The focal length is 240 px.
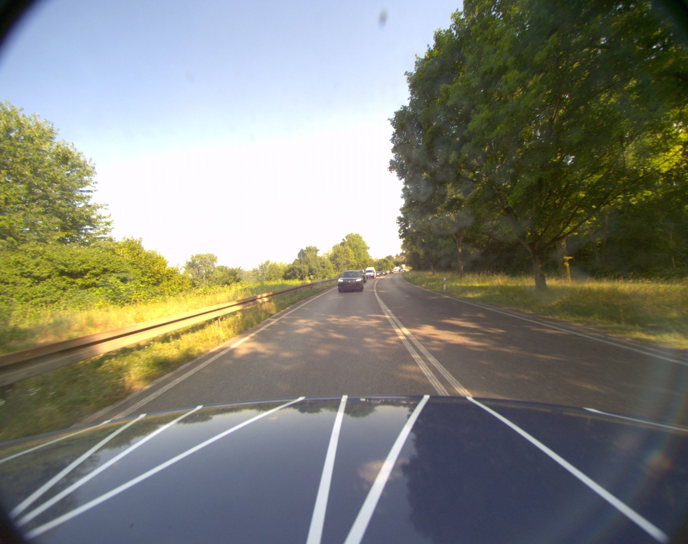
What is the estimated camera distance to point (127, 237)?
46.9 ft

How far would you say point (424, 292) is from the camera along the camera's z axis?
1770 cm

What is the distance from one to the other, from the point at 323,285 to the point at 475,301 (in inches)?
537

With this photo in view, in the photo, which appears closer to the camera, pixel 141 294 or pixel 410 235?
pixel 141 294

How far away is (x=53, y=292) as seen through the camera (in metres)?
9.53

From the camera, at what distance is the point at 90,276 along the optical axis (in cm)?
1069

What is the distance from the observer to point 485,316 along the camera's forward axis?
327 inches

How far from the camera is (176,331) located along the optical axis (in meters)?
4.91

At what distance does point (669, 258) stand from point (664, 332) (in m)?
20.9

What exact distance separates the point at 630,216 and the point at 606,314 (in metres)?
23.6

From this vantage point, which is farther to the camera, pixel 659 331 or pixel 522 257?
pixel 522 257

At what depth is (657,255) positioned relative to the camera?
1777 cm

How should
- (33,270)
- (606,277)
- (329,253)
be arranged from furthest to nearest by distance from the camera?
(329,253), (606,277), (33,270)

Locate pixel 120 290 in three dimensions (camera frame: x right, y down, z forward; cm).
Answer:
(-1022, 70, 1099)

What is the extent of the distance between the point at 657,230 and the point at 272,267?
5260 cm

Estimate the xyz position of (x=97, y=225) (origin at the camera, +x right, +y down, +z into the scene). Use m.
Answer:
(-13.45, -2.64, 13.09)

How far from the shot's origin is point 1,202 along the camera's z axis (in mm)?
8814

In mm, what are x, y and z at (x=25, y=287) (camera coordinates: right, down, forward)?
(-11929, 474, 9011)

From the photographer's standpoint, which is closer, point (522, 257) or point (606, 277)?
point (606, 277)

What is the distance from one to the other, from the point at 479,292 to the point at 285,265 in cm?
5042

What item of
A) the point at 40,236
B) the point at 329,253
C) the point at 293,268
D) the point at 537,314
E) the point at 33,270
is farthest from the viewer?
the point at 329,253

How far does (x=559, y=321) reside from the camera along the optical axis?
7.30 meters

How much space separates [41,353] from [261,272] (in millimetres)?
48168
